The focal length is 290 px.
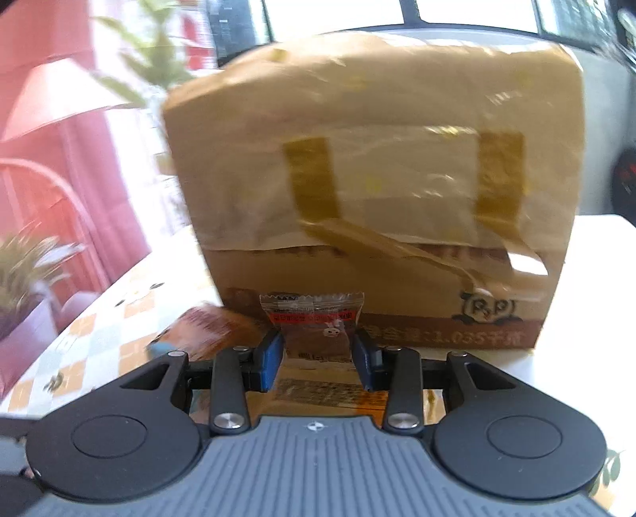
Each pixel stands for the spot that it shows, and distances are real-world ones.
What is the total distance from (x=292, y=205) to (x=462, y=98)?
11.8cm

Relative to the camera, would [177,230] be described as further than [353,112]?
Yes

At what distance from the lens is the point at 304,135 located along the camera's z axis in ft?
0.512

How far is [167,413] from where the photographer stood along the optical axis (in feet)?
0.178

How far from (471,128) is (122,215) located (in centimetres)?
59.4

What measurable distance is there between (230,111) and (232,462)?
0.179m

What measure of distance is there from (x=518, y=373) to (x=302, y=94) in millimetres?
240

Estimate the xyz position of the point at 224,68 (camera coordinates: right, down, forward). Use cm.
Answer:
(-5.8, -12.3, 15.3)

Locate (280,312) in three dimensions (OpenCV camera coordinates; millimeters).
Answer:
(-17, 24, 143)

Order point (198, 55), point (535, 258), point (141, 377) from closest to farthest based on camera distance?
1. point (141, 377)
2. point (535, 258)
3. point (198, 55)

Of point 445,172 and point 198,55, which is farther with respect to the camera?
point 198,55

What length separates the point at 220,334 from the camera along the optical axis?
8.69 inches

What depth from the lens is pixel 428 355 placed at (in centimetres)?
20.7

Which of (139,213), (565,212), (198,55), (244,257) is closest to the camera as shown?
(565,212)

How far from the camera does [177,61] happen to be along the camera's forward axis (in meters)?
0.544

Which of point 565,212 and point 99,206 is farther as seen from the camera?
point 99,206

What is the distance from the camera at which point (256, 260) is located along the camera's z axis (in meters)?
0.222

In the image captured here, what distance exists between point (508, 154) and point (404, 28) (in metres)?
1.460

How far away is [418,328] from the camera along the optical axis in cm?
20.4

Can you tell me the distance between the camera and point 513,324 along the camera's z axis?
17.4 centimetres

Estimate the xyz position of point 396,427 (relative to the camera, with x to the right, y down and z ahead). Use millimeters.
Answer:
(17, 35, 54)

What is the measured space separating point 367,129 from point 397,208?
0.154ft

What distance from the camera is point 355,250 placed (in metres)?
0.185
